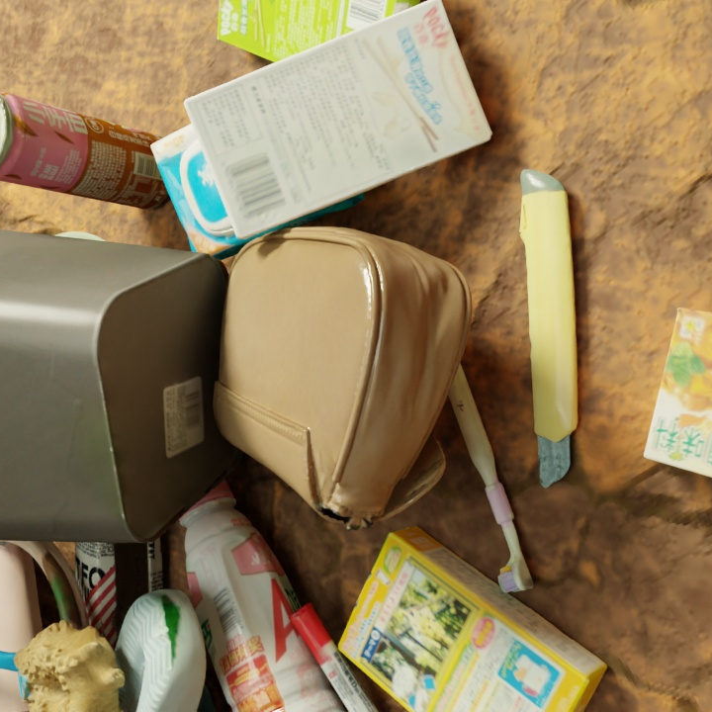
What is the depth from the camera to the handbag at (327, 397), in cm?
51.3
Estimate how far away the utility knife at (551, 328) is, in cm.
49.7
